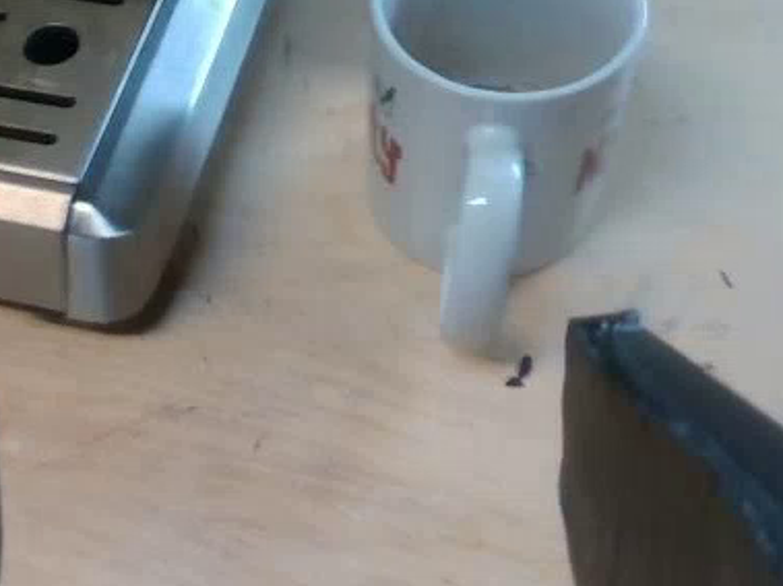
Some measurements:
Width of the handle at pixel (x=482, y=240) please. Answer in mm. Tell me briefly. The width of the handle at pixel (x=482, y=240) is 18 millimeters.
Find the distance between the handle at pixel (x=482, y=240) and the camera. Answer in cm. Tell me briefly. The camera sees the handle at pixel (x=482, y=240) at a depth of 35.4 centimeters.
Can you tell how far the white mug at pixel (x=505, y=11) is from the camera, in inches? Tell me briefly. The z-distance from the camera to the white mug at pixel (x=505, y=11) is 16.9 inches.
